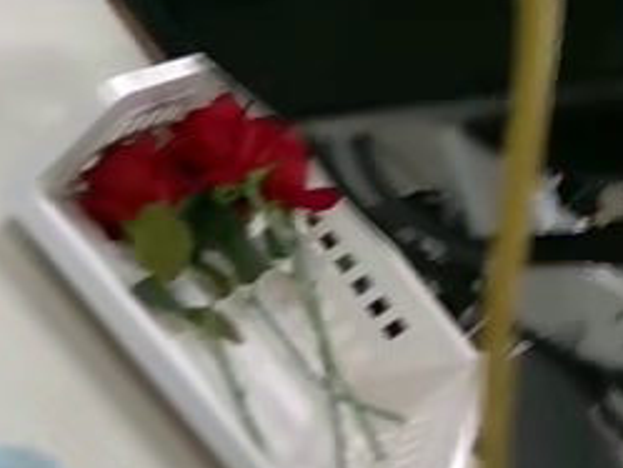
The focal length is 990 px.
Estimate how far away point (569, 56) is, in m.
0.130
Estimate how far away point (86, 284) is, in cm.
64.0
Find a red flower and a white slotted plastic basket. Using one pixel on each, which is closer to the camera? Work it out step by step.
Red flower: pixel (126, 178), depth ≈ 69.3 cm
White slotted plastic basket: pixel (384, 329), depth ≈ 88.9 cm
Comparison: 69.3 < 88.9
Closer: red flower
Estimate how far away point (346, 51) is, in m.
0.135
